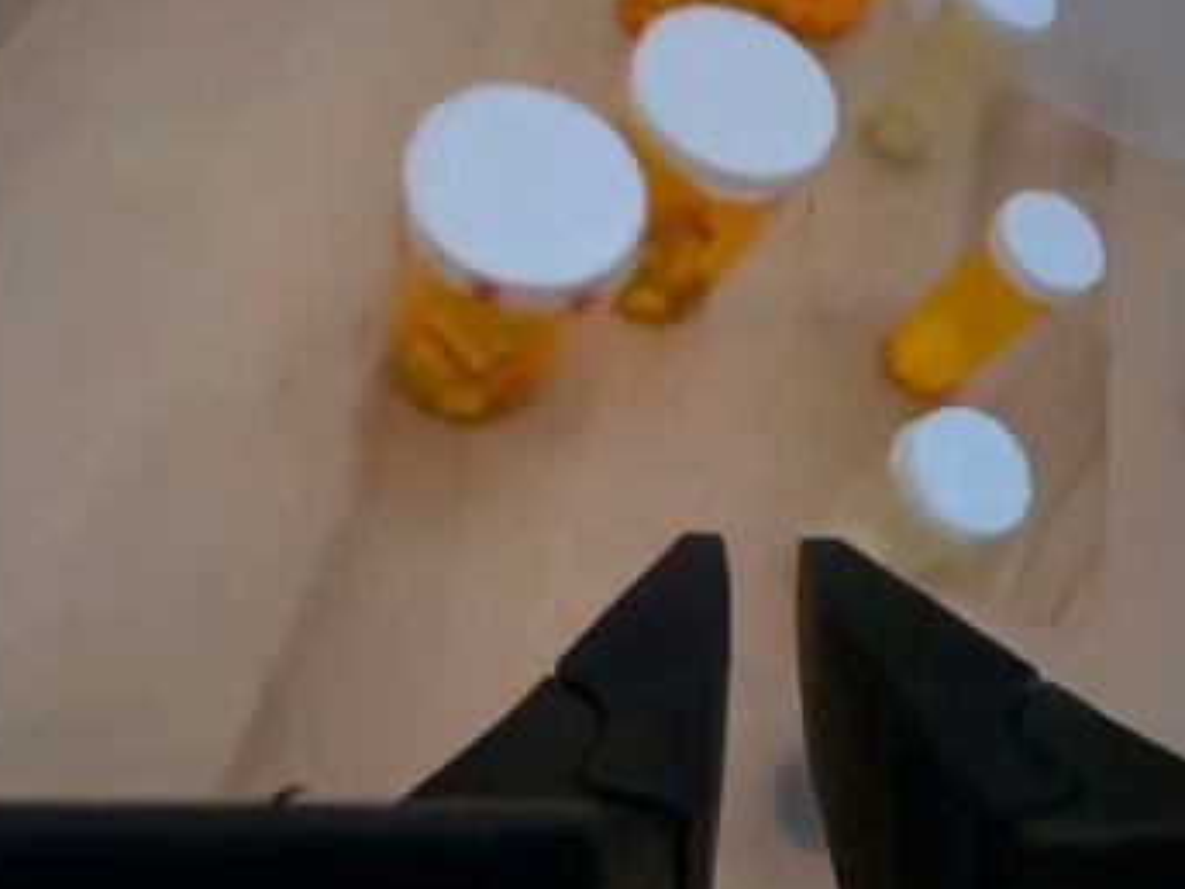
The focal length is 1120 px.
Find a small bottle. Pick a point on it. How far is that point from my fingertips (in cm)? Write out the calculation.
Where the fingertips would meet: pixel (776, 599), depth ≈ 11.0 cm
Small bottle: pixel (521, 174), depth ≈ 20.5 cm
Forward = object depth − fingertip depth = 20.5 − 11.0 = 9.5 cm
Right of the fingertips ≈ -3.8 cm
Down from the fingertips ≈ -6.1 cm
Total distance = √(forward² + right² + down²) = √(9.5² + (-3.8)² + (-6.1)²) = 11.9 cm
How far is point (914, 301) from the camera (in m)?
0.313
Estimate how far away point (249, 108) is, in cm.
27.1
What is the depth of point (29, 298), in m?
0.234
